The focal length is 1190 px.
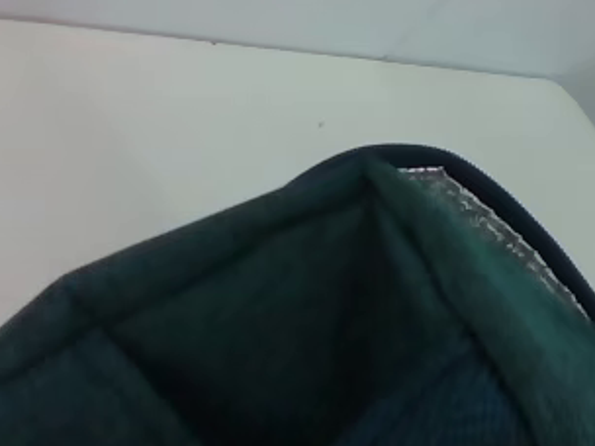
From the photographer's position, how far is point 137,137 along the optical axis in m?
0.47

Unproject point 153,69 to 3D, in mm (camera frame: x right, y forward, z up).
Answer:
(-59, 504, 64)

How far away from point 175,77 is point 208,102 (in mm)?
17

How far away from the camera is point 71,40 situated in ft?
1.57

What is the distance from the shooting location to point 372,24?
59.6 cm

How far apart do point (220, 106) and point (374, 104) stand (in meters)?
0.12

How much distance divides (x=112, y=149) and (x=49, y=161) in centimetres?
3.3

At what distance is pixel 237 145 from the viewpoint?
51.2 centimetres

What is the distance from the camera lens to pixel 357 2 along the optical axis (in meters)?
0.57

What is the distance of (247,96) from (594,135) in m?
0.37

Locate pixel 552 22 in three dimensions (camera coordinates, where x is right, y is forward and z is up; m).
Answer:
(0.150, 0.696, 0.119)

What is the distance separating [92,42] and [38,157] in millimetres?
81

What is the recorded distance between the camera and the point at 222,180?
1.604 ft

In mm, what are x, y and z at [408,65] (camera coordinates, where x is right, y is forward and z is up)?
(63, 674, 90)

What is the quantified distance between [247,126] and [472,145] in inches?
7.51

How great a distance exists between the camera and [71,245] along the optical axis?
0.41m

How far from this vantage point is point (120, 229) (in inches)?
16.88

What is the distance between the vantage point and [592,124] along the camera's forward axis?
82.7 cm
